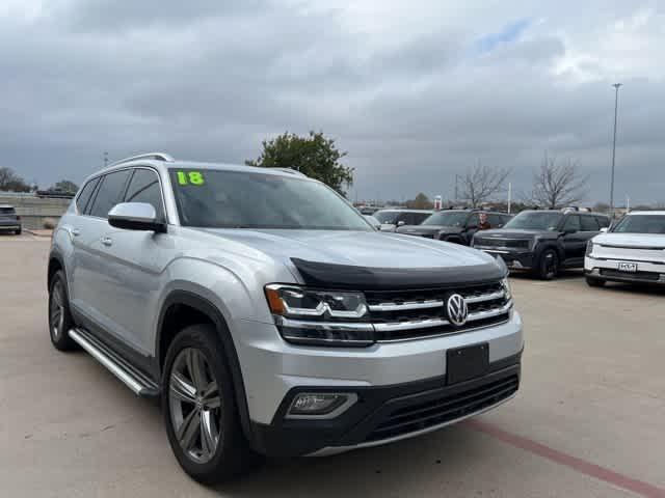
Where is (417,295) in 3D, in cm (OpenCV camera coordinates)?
(41, 22, 262)

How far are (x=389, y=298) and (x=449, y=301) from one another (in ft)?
1.22

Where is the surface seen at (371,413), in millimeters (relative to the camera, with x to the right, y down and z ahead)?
(169, 715, 2369)

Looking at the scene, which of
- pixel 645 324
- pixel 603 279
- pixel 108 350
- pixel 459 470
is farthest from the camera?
pixel 603 279

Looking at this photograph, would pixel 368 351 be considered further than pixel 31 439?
No

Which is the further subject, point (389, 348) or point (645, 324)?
point (645, 324)

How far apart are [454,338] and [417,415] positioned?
413 mm

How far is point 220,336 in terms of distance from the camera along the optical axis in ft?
8.38

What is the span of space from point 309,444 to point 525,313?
645 centimetres

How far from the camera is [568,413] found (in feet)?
13.3

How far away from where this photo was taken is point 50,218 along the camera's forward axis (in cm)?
3975

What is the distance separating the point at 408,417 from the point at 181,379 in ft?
4.05

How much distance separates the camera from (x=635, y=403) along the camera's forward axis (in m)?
4.35

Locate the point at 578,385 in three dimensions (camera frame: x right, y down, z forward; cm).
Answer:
(213, 119, 473)

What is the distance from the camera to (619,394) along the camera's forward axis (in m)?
4.54

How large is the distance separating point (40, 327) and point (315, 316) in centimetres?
526

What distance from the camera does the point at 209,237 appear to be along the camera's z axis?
9.65ft

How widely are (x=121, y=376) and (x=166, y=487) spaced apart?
95cm

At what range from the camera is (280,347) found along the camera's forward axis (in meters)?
2.32

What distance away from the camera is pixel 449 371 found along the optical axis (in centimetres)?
259

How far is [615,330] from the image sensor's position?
23.3 ft

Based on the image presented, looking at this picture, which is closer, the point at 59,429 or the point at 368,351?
the point at 368,351

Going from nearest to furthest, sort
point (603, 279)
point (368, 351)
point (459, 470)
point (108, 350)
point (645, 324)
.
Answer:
1. point (368, 351)
2. point (459, 470)
3. point (108, 350)
4. point (645, 324)
5. point (603, 279)
